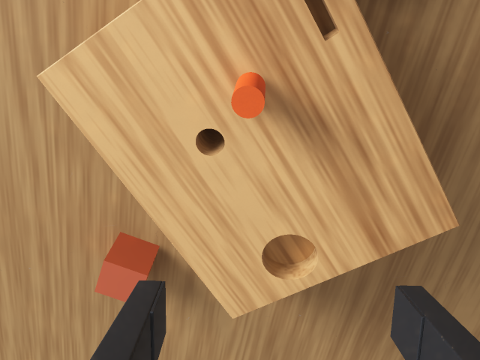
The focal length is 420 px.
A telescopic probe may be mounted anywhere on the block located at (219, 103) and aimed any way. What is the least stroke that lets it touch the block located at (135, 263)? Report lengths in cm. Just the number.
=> 5
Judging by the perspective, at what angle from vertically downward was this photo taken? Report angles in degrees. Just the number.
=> 27
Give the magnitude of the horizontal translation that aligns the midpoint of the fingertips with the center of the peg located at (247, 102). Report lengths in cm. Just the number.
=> 7
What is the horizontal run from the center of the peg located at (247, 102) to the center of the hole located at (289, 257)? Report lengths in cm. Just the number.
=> 10
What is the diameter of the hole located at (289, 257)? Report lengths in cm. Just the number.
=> 3
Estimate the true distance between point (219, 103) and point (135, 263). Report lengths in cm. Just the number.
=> 14
